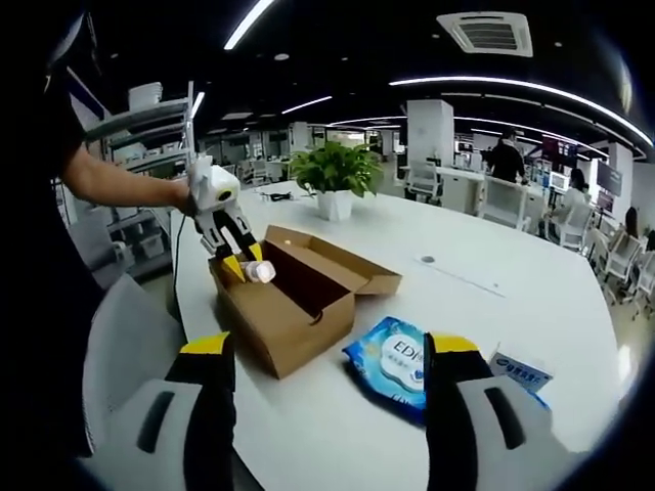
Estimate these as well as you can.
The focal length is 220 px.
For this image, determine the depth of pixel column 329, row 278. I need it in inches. 14.0in.
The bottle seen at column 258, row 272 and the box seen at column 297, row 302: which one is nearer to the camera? The bottle.
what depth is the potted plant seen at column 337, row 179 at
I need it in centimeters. 79.9cm.
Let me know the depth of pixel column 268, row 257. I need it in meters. 0.518m.
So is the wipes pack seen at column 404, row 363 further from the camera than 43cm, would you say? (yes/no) No.
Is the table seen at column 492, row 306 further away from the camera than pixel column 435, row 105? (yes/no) No.
